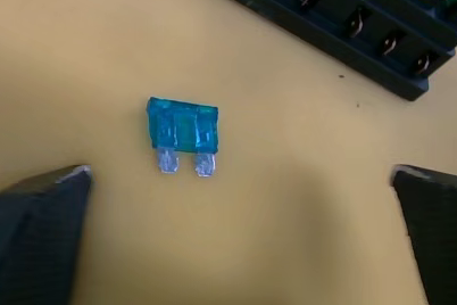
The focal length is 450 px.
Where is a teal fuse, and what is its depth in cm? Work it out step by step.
Location: (183, 130)
Edges: (149, 134), (217, 140)
Size in the image = sqrt((217 - 149)^2 + (140 - 134)^2) = 68 px
Physical size ≈ 1.7 cm
Depth = focal length * physical size / size in the image = 450 * 1.7 / 68 = 11.2 cm
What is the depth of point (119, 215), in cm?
10.1
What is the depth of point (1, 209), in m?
0.069
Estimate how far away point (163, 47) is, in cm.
13.5
